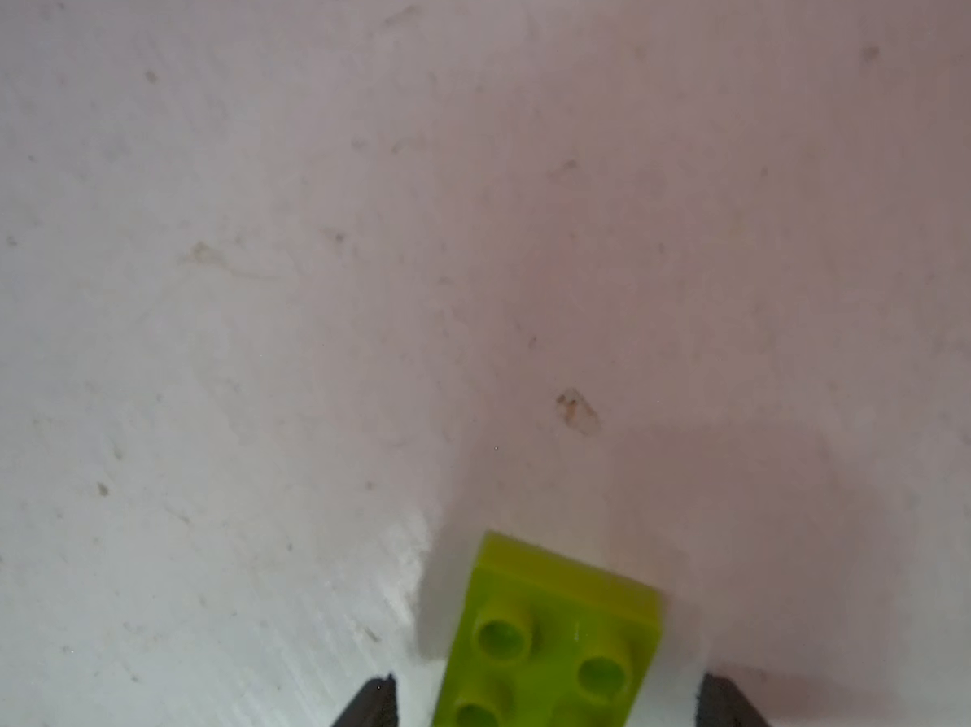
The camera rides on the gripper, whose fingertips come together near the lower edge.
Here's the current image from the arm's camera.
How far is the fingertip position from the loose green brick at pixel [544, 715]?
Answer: approx. 4mm
